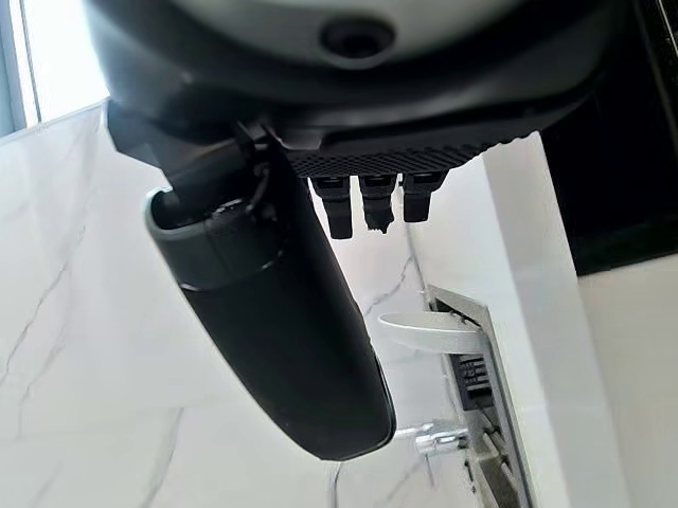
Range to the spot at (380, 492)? 67.3 cm
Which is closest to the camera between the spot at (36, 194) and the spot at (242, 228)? the spot at (242, 228)
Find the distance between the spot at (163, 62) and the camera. 4.3 cm
